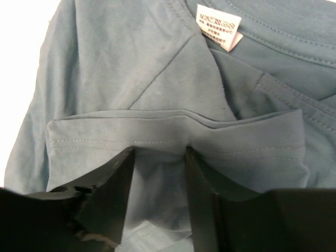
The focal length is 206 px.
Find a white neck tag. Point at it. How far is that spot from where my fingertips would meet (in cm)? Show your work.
Where the fingertips would meet: pixel (159, 152), depth ≈ 14.9 cm
White neck tag: pixel (217, 26), depth ≈ 11.8 cm
Ahead = object depth - fingertip depth = 11.8 - 14.9 = -3.1 cm
Right of the fingertips ≈ 3.5 cm
Down from the fingertips ≈ -7.5 cm
Straight-line distance = √(ahead² + right² + down²) = √((-3.1)² + 3.5² + (-7.5)²) = 8.8 cm
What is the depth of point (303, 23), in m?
0.108
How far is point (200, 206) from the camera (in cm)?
8.7
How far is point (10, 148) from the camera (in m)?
0.244
